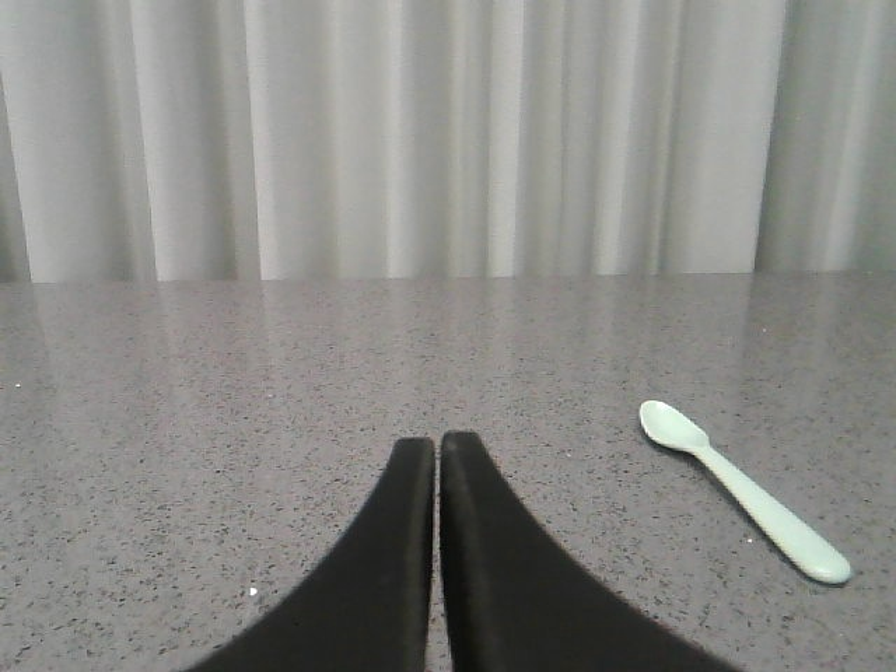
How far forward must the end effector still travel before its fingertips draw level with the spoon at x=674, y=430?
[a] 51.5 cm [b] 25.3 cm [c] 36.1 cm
[b]
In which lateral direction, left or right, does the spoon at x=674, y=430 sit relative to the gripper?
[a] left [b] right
[b]
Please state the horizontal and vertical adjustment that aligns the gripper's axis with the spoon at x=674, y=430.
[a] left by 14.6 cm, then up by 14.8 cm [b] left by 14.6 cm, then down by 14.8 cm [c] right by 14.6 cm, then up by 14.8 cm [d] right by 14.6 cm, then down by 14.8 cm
[d]
